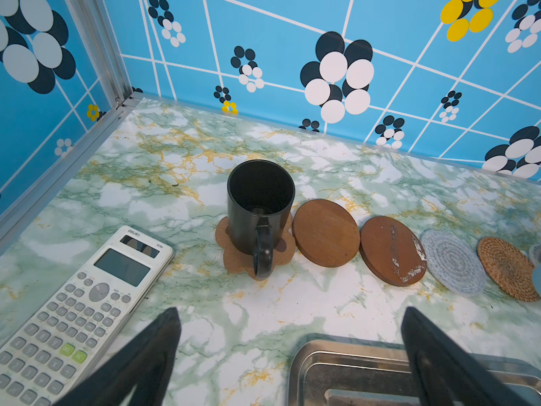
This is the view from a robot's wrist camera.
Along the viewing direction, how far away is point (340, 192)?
The estimated depth of point (340, 192) from the camera is 0.420 m.
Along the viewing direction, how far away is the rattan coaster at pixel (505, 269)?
The estimated depth of the rattan coaster at pixel (505, 269) from the camera is 0.359 m.
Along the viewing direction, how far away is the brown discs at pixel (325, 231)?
The estimated depth of the brown discs at pixel (325, 231) from the camera is 0.355 m.
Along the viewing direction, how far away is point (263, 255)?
The estimated depth of point (263, 255) from the camera is 0.248 m.
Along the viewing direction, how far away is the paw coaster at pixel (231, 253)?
The estimated depth of the paw coaster at pixel (231, 253) from the camera is 0.325 m.
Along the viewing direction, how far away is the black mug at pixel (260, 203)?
The estimated depth of the black mug at pixel (260, 203) from the camera is 0.343 m.
